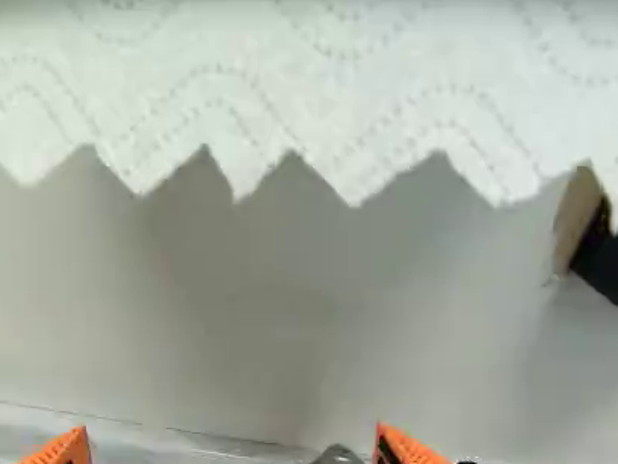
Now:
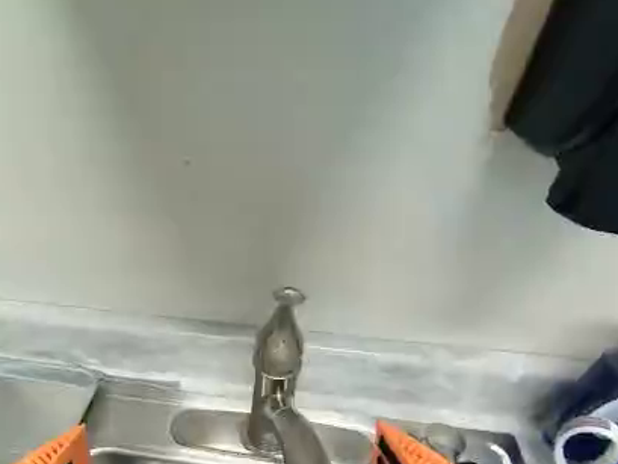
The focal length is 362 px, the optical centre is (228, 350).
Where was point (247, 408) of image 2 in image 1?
out of view
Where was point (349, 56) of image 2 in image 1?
[400, 202]
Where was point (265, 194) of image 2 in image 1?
[302, 322]
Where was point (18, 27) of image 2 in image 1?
[60, 166]
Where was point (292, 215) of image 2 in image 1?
[331, 343]
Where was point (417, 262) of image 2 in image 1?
[470, 394]
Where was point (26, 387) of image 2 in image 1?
out of view
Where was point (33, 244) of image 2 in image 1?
[53, 355]
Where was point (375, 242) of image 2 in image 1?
[423, 373]
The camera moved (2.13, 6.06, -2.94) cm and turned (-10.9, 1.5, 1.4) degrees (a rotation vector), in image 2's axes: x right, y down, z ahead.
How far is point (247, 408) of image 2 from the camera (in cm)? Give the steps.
Same point in image 1: out of view, so can't triangulate
Depth by eye ≈ 50.1 cm
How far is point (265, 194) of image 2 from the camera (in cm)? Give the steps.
Same point in image 1: (302, 322)
Lens distortion: small
Corrected for the turn = (302, 322) rotated by (10.9, -1.5, -1.4) degrees = (293, 249)
Disparity in y = 249 - 194 = 55 px
Pixels from centre = 249 - 350 = -101 px
Depth = (focal length * move down - pixels from centre * move ahead) / disparity = (362 * 6.06 - (-101) * (-2.94)) / 55 = (2193.72 - 296.94) / 55 = 1896.78 / 55 = 34.5 cm
